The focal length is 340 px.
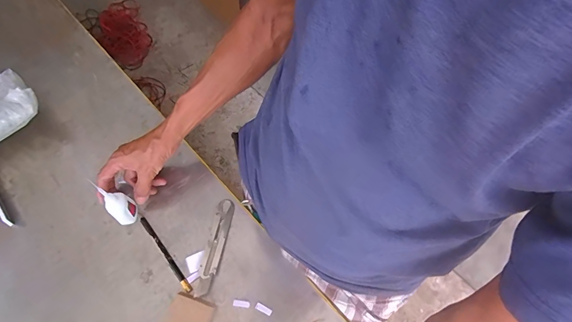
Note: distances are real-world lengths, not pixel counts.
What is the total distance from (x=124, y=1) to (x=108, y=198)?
5.599 feet

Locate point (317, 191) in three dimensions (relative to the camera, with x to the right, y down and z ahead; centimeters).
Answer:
(3.1, 3.0, 33.2)

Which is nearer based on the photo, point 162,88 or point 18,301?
point 18,301

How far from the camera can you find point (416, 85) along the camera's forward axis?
21.6 centimetres

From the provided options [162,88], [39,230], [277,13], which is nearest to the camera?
[277,13]

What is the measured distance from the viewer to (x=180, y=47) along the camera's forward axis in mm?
1711

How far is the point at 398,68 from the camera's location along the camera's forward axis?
0.713 feet

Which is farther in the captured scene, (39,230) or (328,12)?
(39,230)

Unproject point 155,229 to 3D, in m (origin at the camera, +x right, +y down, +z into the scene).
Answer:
(-0.215, 0.113, 0.556)

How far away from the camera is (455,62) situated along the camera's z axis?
19.2 centimetres

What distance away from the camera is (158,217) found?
22.34 inches

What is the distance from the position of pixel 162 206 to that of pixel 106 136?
7.24 inches

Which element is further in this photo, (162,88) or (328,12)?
(162,88)

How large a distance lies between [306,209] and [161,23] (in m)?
1.719

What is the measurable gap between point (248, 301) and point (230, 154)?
3.314 feet

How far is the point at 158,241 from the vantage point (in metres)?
0.541

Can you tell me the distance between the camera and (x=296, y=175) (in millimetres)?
341

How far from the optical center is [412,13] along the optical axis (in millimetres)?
191

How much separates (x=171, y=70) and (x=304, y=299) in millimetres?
1450

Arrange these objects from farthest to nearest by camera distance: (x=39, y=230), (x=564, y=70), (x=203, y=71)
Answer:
(x=39, y=230) > (x=203, y=71) > (x=564, y=70)

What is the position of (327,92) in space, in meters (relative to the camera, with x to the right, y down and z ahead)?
(0.035, -0.056, 0.278)

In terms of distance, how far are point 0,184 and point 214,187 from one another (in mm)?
360

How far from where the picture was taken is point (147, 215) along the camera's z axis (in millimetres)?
565
